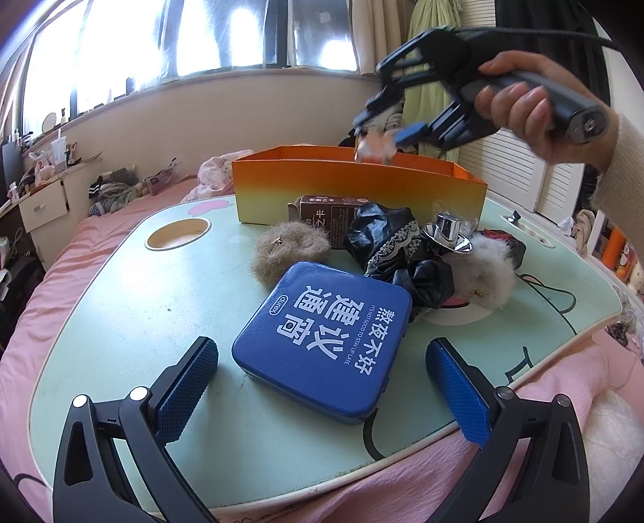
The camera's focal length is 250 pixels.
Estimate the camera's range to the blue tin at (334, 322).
10.0 centimetres

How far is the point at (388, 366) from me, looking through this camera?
8.6 centimetres

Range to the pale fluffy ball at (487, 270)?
13.0 centimetres

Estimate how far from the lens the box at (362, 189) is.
21.1 centimetres

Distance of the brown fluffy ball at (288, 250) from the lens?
14.6 centimetres

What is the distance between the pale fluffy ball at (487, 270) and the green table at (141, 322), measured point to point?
22.4 centimetres

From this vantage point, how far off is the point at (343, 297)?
10.7 centimetres

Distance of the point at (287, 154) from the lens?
30.7 centimetres

